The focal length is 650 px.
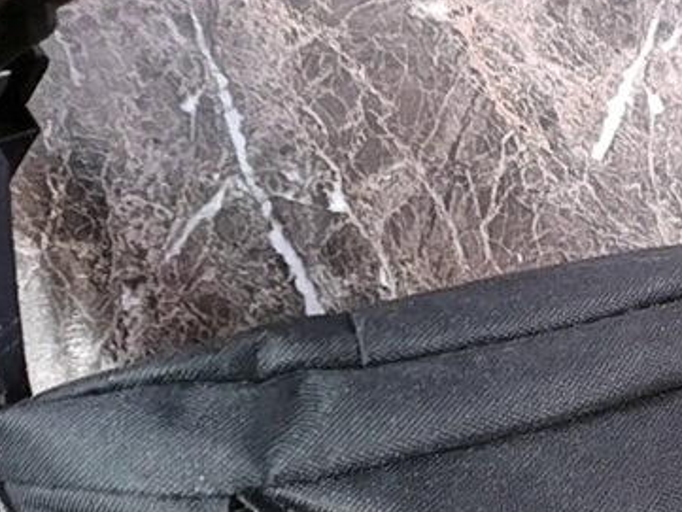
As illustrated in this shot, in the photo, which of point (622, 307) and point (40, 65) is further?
point (40, 65)

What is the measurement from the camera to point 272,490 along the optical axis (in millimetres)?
86

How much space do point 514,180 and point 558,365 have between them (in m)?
0.151

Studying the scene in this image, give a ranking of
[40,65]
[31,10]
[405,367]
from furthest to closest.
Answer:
[40,65], [405,367], [31,10]

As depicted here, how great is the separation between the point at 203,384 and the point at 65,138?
184 millimetres

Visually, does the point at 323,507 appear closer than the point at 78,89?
Yes

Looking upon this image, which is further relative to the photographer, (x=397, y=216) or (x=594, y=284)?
(x=397, y=216)

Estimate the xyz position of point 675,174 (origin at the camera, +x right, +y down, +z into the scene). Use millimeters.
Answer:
(133, -34, 234)

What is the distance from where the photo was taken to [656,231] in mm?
227

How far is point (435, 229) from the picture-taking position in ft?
0.747

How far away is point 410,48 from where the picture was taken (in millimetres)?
251

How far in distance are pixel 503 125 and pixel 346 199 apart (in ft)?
0.222

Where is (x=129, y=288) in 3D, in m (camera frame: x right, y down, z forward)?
(-0.076, 0.011, 0.222)

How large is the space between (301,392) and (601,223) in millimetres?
173

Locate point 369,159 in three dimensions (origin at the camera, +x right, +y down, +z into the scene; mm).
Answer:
(11, -35, 236)

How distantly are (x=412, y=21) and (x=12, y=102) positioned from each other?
173 millimetres

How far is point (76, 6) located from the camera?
26.4cm

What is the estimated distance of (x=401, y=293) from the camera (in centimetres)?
22.1

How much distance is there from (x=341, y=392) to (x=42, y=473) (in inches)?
2.00

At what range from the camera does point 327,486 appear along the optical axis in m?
0.086

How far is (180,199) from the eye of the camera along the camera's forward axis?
0.233 m

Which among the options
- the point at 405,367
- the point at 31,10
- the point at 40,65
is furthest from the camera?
the point at 40,65

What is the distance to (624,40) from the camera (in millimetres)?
252
